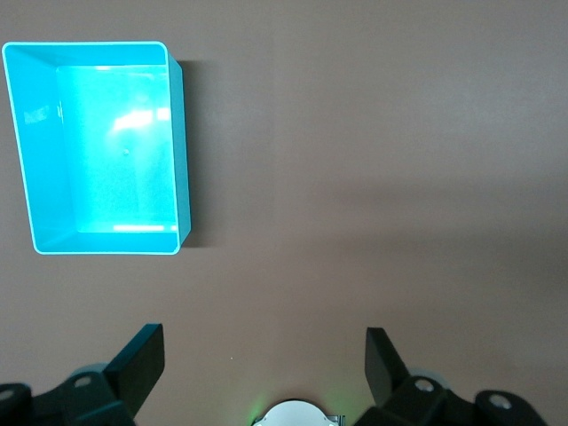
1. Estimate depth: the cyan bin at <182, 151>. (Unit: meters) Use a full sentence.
Relative to the camera, the cyan bin at <182, 151> sits at a depth of 0.588 m.
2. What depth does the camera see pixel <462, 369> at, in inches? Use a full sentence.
The depth of pixel <462, 369> is 27.9 in.
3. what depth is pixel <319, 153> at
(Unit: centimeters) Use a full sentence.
From where the picture was taken, pixel <319, 153> is about 62.0 cm away.
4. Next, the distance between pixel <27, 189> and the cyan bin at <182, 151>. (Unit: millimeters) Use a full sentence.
The real-world distance between pixel <27, 189> and the cyan bin at <182, 151> is approximately 248 mm.
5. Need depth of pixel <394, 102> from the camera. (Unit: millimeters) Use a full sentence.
Pixel <394, 102> has a depth from the camera of 600 mm.
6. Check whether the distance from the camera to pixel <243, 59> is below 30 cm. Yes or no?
no
